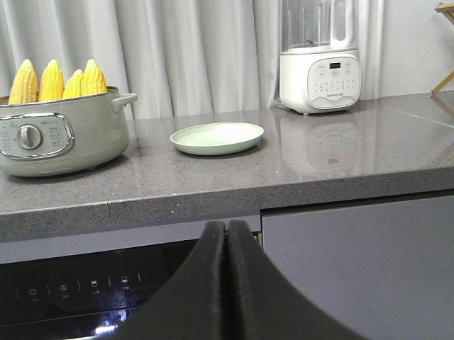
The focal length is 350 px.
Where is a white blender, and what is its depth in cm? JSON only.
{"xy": [320, 70], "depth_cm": 92.8}
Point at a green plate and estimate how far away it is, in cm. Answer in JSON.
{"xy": [216, 138], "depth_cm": 79.8}
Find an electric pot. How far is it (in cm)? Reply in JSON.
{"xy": [55, 137], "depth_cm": 58.5}
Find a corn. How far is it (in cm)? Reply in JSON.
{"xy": [24, 88], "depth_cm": 69.8}
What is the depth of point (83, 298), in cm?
58.0
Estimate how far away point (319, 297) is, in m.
0.628
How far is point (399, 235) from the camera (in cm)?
60.1
